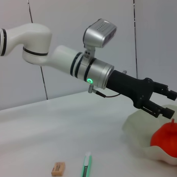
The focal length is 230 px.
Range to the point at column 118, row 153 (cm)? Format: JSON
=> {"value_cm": 53.1}
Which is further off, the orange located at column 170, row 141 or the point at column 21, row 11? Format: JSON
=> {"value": "point at column 21, row 11"}
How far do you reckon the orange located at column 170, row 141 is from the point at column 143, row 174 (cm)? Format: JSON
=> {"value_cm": 8.6}
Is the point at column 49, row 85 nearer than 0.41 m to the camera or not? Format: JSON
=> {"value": false}
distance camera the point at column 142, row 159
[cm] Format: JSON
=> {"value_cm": 50.1}
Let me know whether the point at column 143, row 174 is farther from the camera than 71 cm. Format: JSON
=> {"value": false}
